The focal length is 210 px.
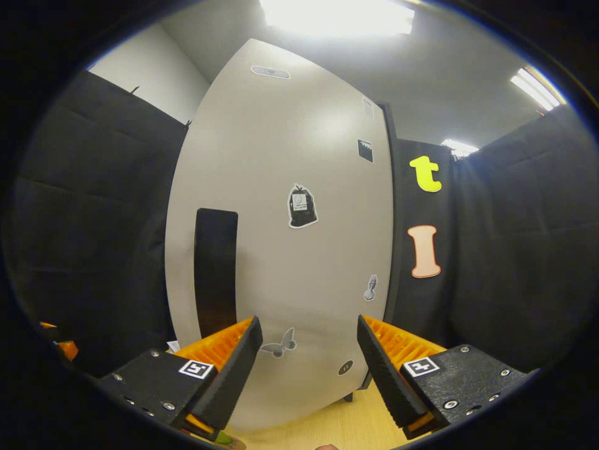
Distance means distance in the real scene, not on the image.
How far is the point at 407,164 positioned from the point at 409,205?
307mm

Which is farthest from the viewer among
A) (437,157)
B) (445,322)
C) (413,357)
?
(437,157)

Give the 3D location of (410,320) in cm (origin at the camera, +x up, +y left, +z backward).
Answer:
(-52.9, -54.0, -76.2)

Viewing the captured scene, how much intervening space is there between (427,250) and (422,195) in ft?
1.13

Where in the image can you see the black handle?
(215, 269)

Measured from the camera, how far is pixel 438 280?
0.79m

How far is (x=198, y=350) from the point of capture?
0.257 feet

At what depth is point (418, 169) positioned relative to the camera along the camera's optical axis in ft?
3.23

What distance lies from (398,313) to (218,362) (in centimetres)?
96.5

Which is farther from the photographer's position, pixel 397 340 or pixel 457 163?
pixel 457 163

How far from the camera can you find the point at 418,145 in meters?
1.04

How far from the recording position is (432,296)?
0.77 metres

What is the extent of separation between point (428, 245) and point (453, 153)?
0.81m

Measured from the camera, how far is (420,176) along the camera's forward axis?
38.24 inches

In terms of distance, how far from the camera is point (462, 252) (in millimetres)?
772

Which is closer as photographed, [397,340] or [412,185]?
[397,340]

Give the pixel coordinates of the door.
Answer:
(307, 262)

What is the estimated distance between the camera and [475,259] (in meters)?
0.69

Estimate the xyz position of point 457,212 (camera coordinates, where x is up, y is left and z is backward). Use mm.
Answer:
(90, -893, -867)
